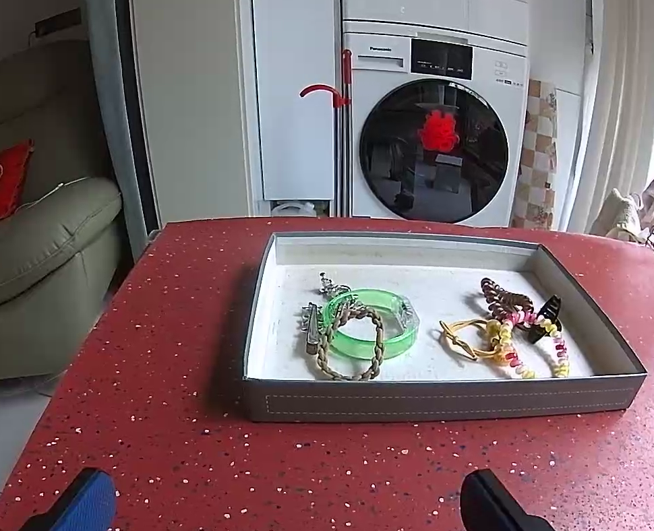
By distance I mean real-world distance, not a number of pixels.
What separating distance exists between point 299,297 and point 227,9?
2.694ft

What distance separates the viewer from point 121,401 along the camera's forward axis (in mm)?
257

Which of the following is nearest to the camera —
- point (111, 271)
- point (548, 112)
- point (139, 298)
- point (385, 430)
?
point (385, 430)

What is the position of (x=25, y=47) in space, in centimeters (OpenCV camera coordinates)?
(-135.6, -115.4, 141.1)

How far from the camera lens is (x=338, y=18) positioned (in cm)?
111.6

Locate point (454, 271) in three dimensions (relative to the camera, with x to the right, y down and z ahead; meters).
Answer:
(0.131, 0.003, 0.418)

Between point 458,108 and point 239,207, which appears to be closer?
point 239,207

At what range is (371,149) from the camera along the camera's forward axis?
1285mm

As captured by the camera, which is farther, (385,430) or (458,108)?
(458,108)

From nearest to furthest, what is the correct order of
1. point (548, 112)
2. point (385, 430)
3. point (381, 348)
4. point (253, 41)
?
point (385, 430)
point (381, 348)
point (253, 41)
point (548, 112)

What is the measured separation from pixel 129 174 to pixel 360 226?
789 mm

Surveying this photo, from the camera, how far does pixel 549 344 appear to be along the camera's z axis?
31.4cm

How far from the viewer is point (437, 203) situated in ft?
4.486

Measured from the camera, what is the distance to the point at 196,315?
13.75 inches

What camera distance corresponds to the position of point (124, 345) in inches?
12.34

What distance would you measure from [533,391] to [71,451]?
304mm

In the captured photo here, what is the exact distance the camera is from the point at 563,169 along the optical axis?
4.700 ft

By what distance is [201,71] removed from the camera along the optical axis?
90.3cm

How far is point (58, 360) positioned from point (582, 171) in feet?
5.458

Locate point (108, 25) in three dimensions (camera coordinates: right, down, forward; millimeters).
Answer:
(-515, -645, 827)

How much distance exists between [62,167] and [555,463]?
4.649ft

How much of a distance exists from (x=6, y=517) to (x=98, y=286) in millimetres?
870

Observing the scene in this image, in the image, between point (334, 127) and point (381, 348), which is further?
point (334, 127)
